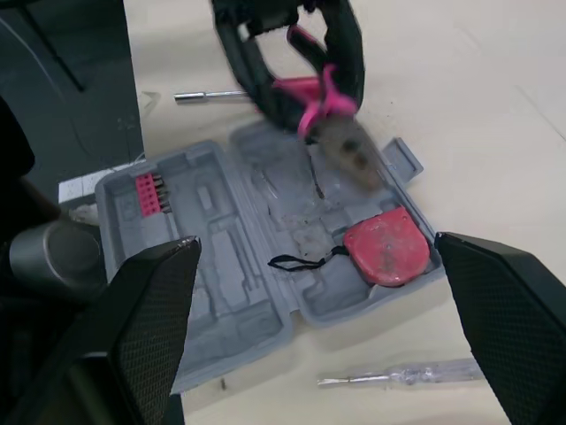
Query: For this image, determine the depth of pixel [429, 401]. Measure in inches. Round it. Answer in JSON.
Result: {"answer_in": 9}
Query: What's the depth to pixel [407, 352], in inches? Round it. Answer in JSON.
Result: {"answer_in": 10}
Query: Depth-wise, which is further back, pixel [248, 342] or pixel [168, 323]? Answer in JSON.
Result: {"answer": "pixel [248, 342]"}
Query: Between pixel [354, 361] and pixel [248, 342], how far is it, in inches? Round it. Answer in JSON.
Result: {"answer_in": 3}
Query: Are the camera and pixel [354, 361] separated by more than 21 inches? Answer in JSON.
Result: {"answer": false}
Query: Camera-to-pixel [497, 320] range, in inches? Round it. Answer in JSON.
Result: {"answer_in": 3}
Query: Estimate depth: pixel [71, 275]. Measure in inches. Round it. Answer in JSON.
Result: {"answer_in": 14}
